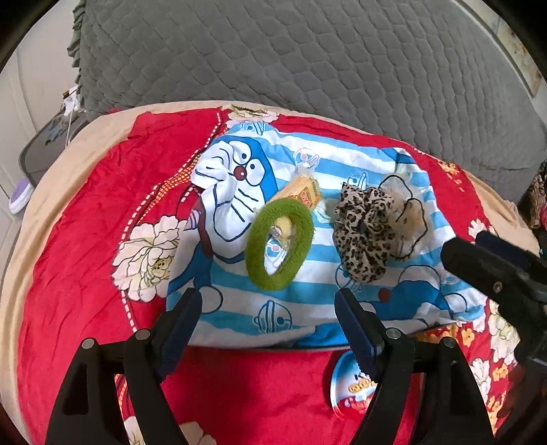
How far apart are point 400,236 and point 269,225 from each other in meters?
0.159

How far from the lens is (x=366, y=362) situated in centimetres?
6.8

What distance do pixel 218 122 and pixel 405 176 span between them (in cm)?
31.3

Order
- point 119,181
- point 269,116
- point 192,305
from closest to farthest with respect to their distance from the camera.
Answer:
point 192,305 → point 119,181 → point 269,116

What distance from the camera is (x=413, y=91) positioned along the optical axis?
353 millimetres

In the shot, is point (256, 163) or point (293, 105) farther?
point (293, 105)

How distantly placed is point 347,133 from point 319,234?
10.40 inches

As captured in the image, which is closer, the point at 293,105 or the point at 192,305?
the point at 192,305

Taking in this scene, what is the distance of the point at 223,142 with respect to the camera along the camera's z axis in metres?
0.241

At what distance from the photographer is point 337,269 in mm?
218

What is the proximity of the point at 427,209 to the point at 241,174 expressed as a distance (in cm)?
25.4

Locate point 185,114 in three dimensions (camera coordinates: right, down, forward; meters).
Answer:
(-0.160, -0.227, 0.330)

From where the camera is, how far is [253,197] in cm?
25.9

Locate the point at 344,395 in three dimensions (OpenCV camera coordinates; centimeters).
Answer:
(6.2, 13.6, 13.2)

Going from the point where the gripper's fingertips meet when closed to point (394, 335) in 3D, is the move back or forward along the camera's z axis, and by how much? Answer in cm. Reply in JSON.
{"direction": "back", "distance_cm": 6.1}

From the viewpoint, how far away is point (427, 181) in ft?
0.782

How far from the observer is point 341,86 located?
0.381m

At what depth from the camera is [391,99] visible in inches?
15.12

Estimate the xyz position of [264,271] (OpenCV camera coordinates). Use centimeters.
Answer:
(-0.6, 3.3, 18.7)

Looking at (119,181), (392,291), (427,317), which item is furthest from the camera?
(119,181)

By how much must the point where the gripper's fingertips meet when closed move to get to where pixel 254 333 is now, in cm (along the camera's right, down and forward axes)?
(-1.2, 4.4, 2.5)

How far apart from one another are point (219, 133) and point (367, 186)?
0.794 feet

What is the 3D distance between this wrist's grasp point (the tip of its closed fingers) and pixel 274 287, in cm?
6.3

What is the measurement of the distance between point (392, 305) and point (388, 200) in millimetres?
115

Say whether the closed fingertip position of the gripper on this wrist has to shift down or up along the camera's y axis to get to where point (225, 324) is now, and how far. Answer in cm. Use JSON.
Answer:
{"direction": "down", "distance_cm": 3.7}

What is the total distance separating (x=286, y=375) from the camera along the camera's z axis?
16.0cm
